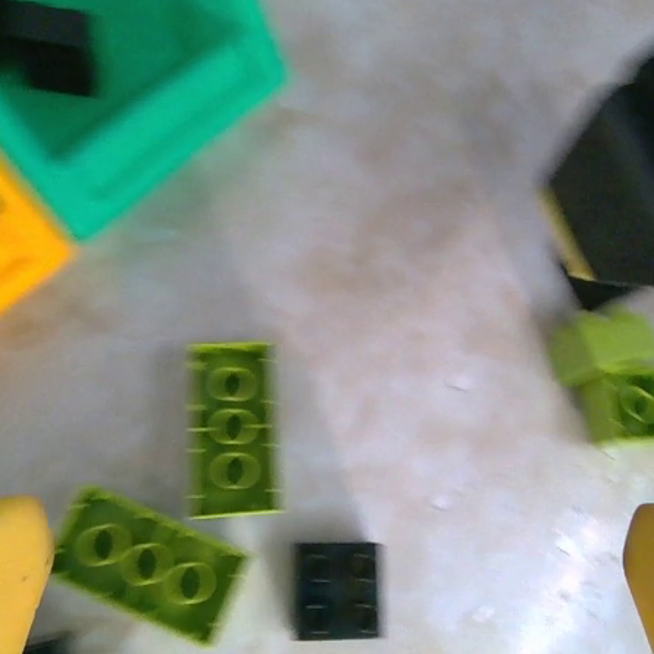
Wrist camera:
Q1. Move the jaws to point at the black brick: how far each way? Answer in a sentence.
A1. The in-plane displacement between the gripper axis and the black brick amounts to 1 millimeter right and 102 millimeters down.

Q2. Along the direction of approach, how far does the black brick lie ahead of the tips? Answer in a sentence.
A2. The along-axis distance from the fingertips to the black brick works out to 70 millimeters.

